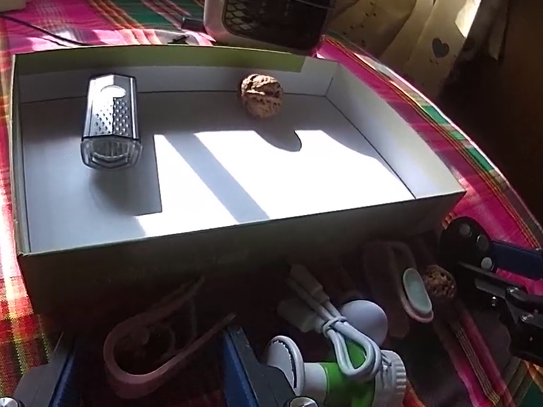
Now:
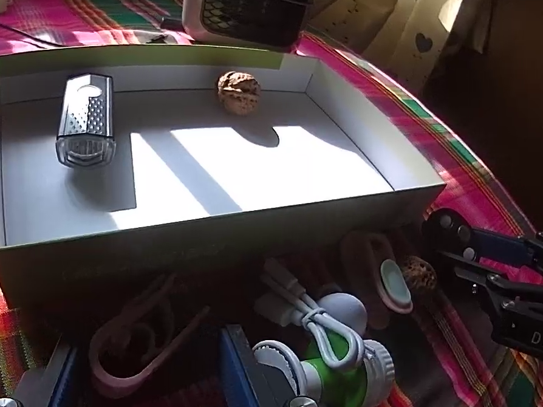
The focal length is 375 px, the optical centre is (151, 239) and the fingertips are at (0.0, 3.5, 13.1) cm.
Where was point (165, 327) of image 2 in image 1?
[187, 330]
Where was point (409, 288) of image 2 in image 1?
[430, 298]
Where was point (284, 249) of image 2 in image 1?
[308, 256]
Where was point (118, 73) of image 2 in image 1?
[141, 74]
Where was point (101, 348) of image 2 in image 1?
[116, 348]
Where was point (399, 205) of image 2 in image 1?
[419, 213]
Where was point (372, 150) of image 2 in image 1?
[393, 156]
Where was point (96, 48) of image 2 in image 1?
[117, 48]
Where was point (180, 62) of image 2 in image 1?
[203, 64]
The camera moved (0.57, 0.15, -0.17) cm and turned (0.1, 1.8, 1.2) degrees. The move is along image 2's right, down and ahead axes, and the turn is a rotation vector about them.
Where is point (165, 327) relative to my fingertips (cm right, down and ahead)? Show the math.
Match in image 1: (187, 330)
Lens distortion: too large to triangulate
Depth by eye ≈ 12.9 cm
Right of the camera = (x - centre x) · depth / focal length = (165 - 151) · 12.9 / 375 = 0.5 cm
Down from the camera = (y - centre y) · depth / focal length = (327 - 239) · 12.9 / 375 = 3.0 cm
Offset = (right, down, depth) - fingertips = (0.5, 3.0, 12.9) - (0.0, 3.5, 13.1) = (0.5, -0.5, -0.2) cm
Would closing now pinch that exact spot? yes
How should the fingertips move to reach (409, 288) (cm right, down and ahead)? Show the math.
Match in image 1: (430, 298)
Lens distortion: too large to triangulate
Depth by eye ≈ 14.1 cm
Right of the camera ≈ 11.8 cm
Down from the camera ≈ 2.2 cm
Offset = (right, down, depth) - fingertips = (11.8, 2.2, 14.1) - (0.0, 3.5, 13.1) = (11.8, -1.3, 1.0) cm
Would closing now pinch that exact spot? no
